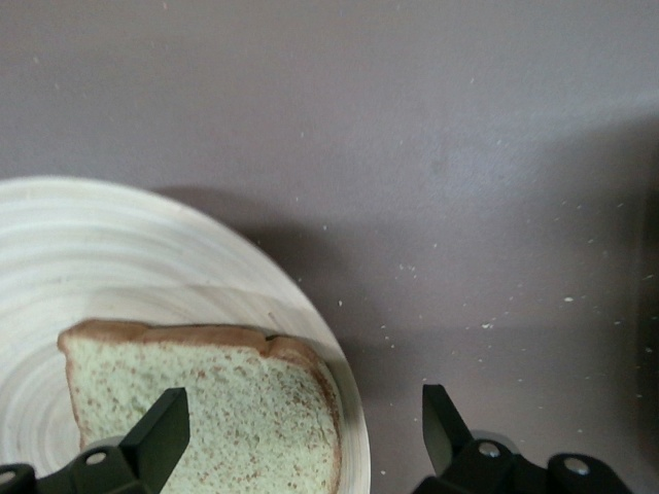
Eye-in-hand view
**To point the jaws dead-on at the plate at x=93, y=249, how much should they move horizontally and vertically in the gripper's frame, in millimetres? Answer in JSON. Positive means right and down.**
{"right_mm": -114, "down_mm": -54}

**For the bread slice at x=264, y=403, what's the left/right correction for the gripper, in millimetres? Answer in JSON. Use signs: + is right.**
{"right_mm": -22}

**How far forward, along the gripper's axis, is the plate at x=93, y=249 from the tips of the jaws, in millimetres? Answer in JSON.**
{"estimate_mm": 52}

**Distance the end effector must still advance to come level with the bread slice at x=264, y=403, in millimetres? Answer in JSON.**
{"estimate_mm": 26}

